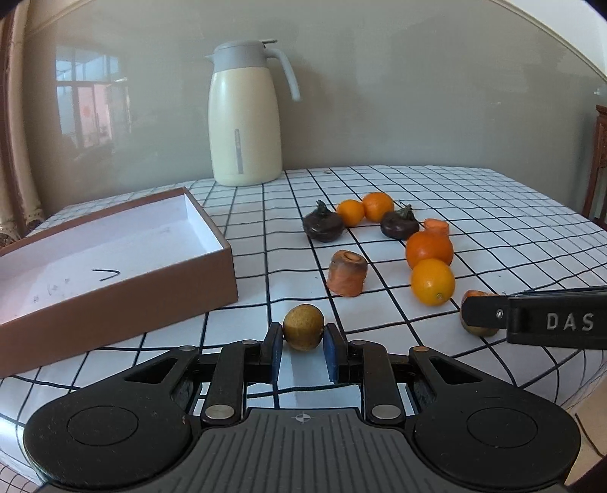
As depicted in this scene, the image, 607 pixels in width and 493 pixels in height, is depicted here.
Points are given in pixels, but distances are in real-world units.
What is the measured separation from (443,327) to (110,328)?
0.236m

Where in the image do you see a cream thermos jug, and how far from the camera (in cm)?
(245,118), 42.8 cm

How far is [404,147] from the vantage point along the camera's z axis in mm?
607

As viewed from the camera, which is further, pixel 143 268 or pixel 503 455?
pixel 143 268

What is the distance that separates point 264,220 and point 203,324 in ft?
0.619

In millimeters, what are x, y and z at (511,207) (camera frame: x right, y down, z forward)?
(360, -93, 386)

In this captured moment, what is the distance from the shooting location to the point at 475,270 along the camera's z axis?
23.5cm

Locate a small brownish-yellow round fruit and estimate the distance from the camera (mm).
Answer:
(304, 327), 141 mm

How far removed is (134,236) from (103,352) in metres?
0.202

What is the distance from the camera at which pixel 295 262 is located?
261 millimetres

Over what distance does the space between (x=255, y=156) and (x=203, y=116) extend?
18.7 cm

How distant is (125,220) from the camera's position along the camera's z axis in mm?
317

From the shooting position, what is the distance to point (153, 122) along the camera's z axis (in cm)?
50.1

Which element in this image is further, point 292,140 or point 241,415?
point 292,140

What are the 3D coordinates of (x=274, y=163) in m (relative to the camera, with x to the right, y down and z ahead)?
(-0.052, -0.180, 0.498)

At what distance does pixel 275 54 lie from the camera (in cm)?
40.4

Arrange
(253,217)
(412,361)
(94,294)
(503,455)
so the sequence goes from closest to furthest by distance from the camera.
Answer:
(503,455) < (412,361) < (94,294) < (253,217)

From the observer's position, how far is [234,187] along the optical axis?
490 millimetres

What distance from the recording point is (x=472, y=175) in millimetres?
559
